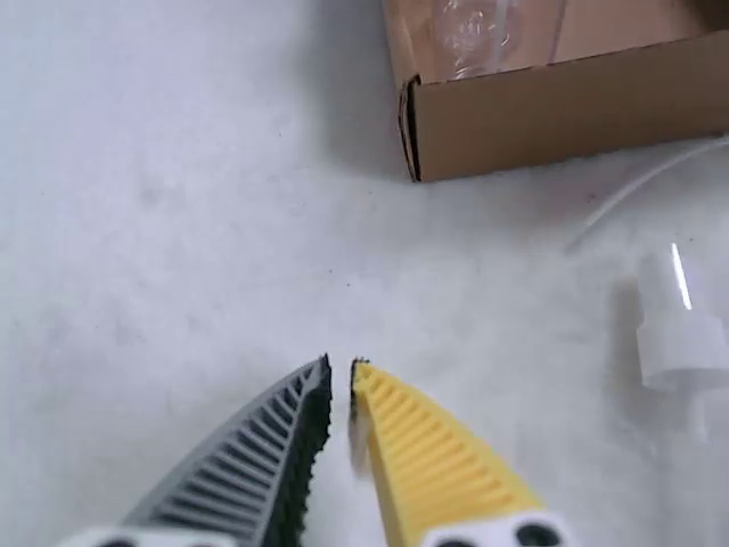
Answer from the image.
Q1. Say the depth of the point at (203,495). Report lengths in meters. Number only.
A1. 0.086

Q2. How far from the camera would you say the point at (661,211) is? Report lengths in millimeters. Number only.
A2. 179

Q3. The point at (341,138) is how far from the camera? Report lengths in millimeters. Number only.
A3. 209

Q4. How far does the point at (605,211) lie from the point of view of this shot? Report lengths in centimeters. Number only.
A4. 18.1

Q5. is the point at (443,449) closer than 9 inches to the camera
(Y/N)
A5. Y

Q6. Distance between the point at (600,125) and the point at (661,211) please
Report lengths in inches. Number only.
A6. 1.4

